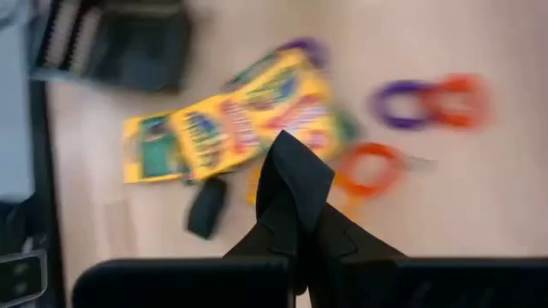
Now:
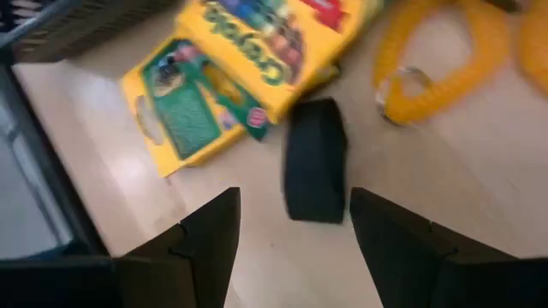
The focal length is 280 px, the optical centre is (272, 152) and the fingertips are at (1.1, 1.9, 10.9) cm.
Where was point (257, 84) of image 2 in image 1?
[194, 163]
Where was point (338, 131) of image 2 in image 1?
[222, 197]
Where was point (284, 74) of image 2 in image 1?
[210, 163]
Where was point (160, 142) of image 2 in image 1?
[134, 162]
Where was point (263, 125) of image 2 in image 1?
[190, 180]
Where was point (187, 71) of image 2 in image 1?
[166, 135]
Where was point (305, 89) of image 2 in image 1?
[215, 173]
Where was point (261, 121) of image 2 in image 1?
[189, 178]
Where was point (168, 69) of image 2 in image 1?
[156, 129]
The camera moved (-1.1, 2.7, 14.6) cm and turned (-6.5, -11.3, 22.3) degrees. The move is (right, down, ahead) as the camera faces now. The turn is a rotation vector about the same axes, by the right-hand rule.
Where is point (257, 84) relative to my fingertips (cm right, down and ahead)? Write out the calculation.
In image 1: (194, 163)
Lens distortion: small
With the camera's turn undone = (194, 163) rotated by (6.5, 11.3, -22.3) degrees = (254, 149)
Disparity in y = 149 − 84 = 65 px
Pixels from centre = 149 − 152 = -3 px
Depth = (focal length × move down − pixels from centre × move ahead) / disparity = (280 × 2.7 − (-3) × 14.6) / 65 = (756 − (-43.8)) / 65 = 799.8 / 65 = 12.3 cm
Right of the camera = (x − centre x) × depth / focal length = (257 − 272) × 12.3 / 280 = -0.7 cm
Down from the camera = (y − centre y) × depth / focal length = (84 − 152) × 12.3 / 280 = -3.0 cm
Offset = (right, down, depth) − fingertips = (-0.7, -3.0, 12.3) − (1.1, 1.9, 10.9) = (-1.8, -4.9, 1.4) cm
Between the fingers? no
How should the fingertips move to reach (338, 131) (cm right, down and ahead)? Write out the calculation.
In image 1: (222, 197)
Lens distortion: small
With the camera's turn undone = (222, 197) rotated by (6.5, 11.3, -22.3) degrees = (291, 170)
Disparity in x = 291 − 338 = -47 px
Pixels from centre = 291 − 272 = 19 px
Depth = (focal length × move right − pixels from centre × move ahead) / disparity = (280 × (-1.1) − 19 × 14.6) / (-47) = (-308 − 277.4) / (-47) = -585.4 / (-47) = 12.5 cm
Right of the camera = (x − centre x) × depth / focal length = (338 − 272) × 12.5 / 280 = 2.9 cm
Down from the camera = (y − centre y) × depth / focal length = (131 − 152) × 12.5 / 280 = -0.9 cm
Offset = (right, down, depth) − fingertips = (2.9, -0.9, 12.5) − (1.1, 1.9, 10.9) = (1.8, -2.8, 1.6) cm
Between the fingers? no
